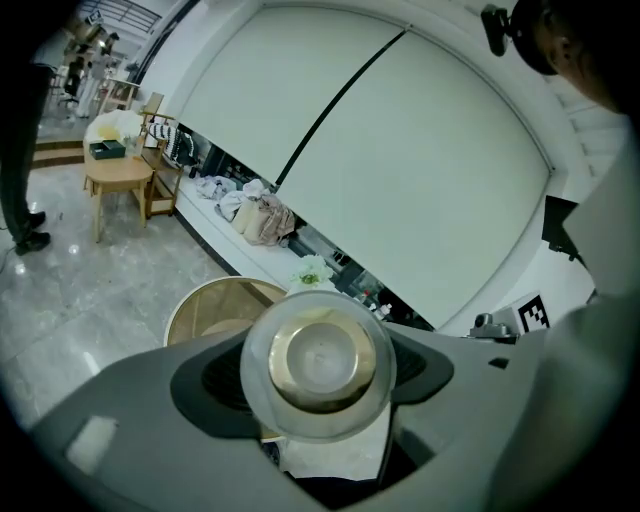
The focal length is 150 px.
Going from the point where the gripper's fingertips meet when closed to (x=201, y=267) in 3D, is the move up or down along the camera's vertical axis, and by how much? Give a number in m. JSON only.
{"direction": "down", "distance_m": 0.052}

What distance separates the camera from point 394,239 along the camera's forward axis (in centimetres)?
95.2

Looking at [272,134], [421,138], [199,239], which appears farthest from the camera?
[199,239]

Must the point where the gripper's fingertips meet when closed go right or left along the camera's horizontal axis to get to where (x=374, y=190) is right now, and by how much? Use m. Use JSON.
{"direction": "right", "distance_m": 0.339}

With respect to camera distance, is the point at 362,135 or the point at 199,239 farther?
the point at 199,239

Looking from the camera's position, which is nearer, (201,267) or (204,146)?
(201,267)

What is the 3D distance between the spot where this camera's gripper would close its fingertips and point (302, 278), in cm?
41.2

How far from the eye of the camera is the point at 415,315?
1.140 m

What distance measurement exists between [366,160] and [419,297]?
1.056m

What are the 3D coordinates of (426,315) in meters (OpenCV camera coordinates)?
(0.877, 0.508, 1.048)

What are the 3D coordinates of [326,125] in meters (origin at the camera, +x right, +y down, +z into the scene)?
(0.044, -0.854, 0.827)

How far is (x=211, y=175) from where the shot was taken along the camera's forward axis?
1.244m

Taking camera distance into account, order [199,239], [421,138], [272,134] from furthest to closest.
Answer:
1. [199,239]
2. [272,134]
3. [421,138]

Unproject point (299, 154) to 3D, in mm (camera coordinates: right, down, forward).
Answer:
(-140, -686, 929)

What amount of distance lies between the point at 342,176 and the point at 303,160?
29.3cm

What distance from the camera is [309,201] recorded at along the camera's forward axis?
1012 millimetres

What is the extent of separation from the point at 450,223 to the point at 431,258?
274mm

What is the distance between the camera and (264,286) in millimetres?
703

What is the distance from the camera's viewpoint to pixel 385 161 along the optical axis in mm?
821

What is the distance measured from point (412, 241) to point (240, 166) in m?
1.967

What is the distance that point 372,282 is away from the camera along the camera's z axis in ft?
4.210

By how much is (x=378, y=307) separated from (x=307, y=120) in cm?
147.1

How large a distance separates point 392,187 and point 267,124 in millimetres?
1010

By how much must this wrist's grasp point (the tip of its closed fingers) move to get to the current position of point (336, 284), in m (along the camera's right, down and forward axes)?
(0.126, 0.194, 1.097)

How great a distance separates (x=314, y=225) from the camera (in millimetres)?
1056

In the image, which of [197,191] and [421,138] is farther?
[197,191]

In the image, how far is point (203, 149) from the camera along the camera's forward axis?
3.751 ft
